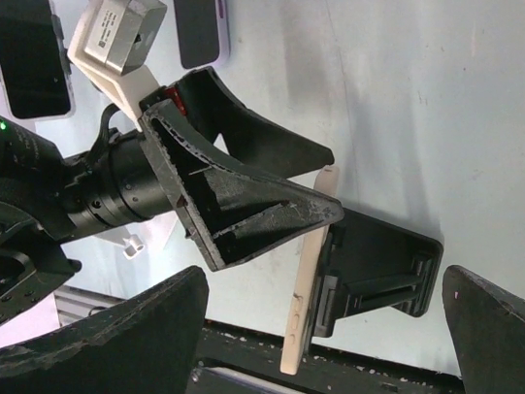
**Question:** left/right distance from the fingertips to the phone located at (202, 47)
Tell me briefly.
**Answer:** Looks like 13.1 centimeters to the left.

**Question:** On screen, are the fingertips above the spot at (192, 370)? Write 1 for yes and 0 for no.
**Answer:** 1.

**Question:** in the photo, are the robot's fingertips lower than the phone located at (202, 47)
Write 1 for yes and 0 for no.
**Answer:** 1.

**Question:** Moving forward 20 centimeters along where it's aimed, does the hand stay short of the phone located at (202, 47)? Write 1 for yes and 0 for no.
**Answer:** 1

